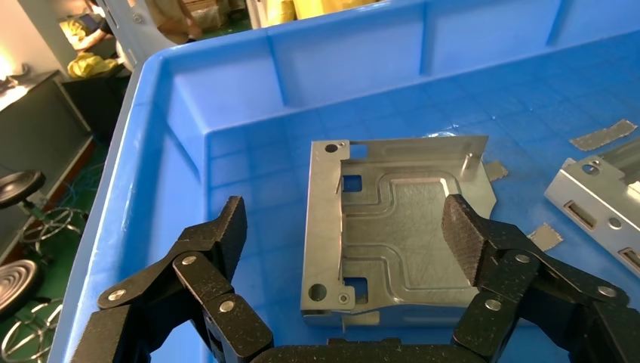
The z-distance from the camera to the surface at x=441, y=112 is 0.275m.
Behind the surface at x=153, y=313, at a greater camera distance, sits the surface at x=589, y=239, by 0.085m.
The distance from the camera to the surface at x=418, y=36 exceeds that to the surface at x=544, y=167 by 0.054m.
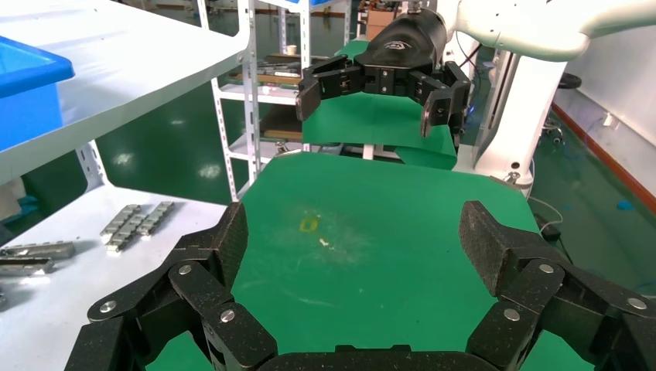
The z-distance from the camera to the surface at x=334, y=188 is 0.737m.
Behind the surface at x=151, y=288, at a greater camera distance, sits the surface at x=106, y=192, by 0.795m.
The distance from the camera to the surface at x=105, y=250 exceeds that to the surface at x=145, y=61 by 0.220m.
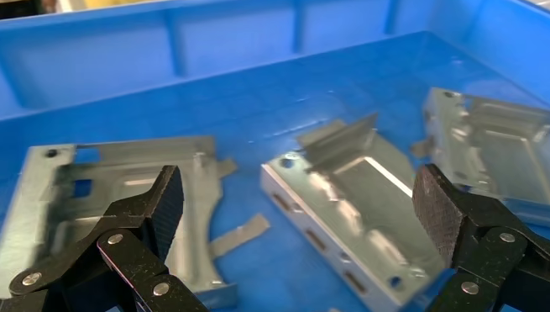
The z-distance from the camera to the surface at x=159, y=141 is 0.261m.
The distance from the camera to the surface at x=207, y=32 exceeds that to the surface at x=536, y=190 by 0.049m.
